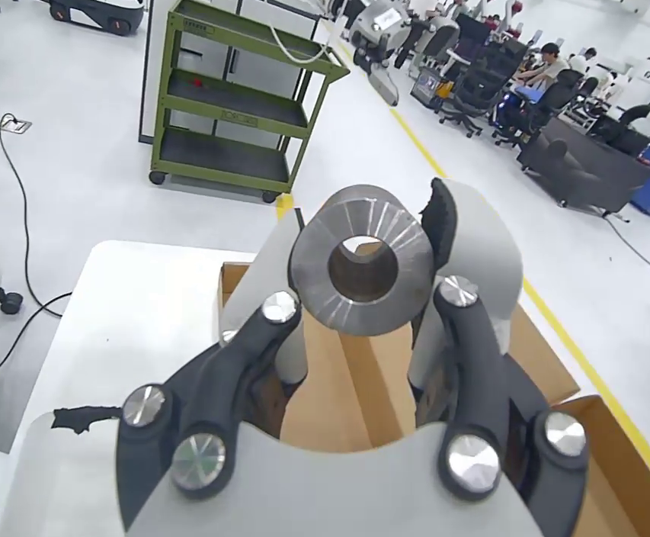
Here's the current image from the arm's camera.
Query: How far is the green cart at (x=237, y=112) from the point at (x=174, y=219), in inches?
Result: 20.7
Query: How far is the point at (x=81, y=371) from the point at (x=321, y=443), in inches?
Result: 12.9
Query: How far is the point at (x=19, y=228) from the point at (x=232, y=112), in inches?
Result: 34.1
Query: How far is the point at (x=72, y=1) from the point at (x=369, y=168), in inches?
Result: 103.1
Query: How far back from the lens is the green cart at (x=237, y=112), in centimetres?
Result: 148.3
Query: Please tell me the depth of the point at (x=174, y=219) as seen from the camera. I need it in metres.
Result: 1.591
